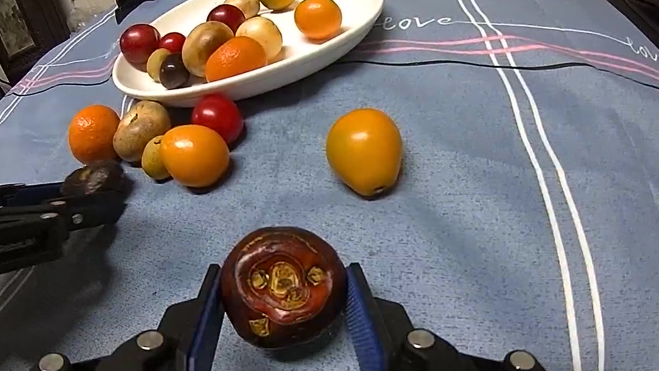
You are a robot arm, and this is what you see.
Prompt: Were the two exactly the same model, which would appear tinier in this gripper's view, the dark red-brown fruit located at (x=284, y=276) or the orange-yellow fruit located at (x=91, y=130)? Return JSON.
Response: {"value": "the orange-yellow fruit"}

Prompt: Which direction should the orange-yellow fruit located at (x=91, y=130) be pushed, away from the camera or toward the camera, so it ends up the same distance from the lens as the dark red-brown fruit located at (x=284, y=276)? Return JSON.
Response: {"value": "toward the camera"}

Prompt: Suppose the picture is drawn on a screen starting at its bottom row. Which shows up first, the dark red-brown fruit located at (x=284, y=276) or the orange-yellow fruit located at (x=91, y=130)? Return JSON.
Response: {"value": "the dark red-brown fruit"}

